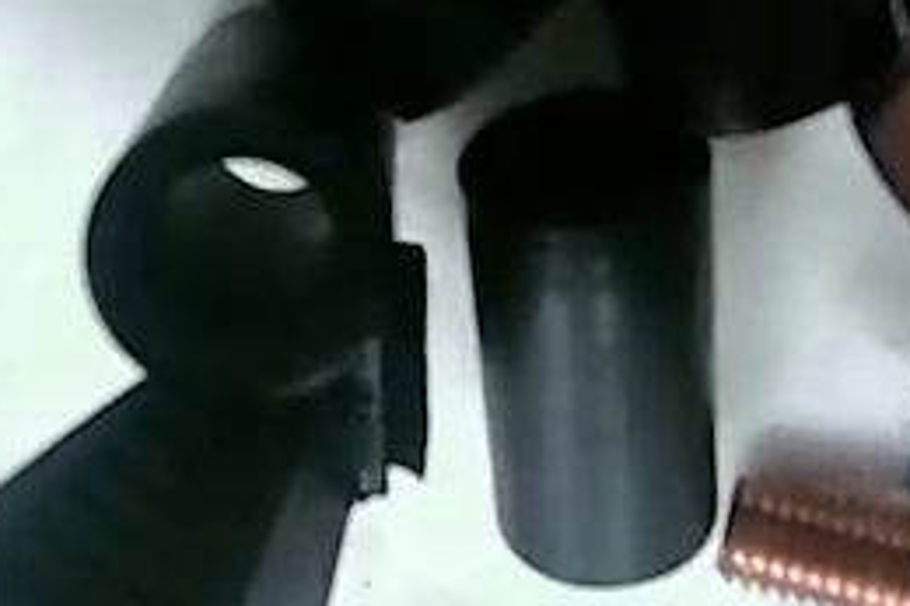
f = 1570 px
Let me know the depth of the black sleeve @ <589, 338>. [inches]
The camera is 4.2in from the black sleeve @ <589, 338>.
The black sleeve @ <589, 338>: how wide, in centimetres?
That'd be about 1.6cm.
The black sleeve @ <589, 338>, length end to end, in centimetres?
That's around 3.8cm.
